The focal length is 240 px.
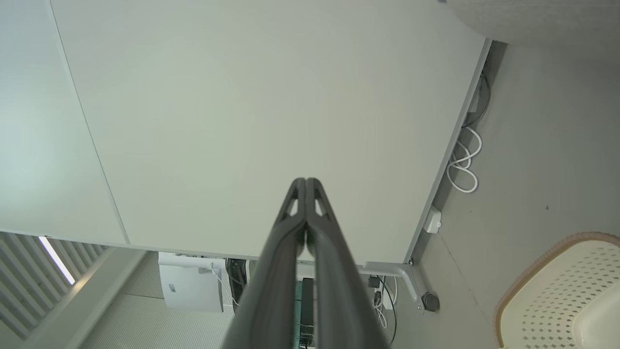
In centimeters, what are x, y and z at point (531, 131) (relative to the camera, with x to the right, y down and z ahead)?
(53.2, -9.9, 54.4)

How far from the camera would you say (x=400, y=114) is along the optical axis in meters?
0.703

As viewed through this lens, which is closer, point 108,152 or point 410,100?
point 410,100

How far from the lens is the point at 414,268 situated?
1.070 meters

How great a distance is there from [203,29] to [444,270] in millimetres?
1079

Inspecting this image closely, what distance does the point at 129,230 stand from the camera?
0.952 meters

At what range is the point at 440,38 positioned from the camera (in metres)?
0.604

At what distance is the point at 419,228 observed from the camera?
3.000ft

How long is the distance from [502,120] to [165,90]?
0.948 metres

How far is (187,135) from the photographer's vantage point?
747 millimetres

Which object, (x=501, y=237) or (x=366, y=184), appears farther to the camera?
(x=366, y=184)

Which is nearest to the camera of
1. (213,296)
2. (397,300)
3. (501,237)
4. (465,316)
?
(501,237)

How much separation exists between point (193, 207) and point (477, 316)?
0.993 metres

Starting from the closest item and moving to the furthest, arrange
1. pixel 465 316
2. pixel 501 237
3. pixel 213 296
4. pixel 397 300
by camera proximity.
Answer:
pixel 501 237 < pixel 465 316 < pixel 397 300 < pixel 213 296

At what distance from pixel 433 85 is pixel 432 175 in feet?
0.986

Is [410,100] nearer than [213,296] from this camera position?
Yes

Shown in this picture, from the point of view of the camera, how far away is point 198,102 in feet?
2.284

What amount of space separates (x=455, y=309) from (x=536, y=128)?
0.608 meters

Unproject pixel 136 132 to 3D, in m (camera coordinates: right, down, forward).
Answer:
(-0.544, -0.131, 0.743)

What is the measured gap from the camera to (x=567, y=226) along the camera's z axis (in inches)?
17.45

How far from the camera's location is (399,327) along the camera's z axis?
46.12 inches

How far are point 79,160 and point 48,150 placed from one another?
0.374 feet

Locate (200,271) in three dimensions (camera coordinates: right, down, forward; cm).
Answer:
(-59.6, 54.5, 131.2)
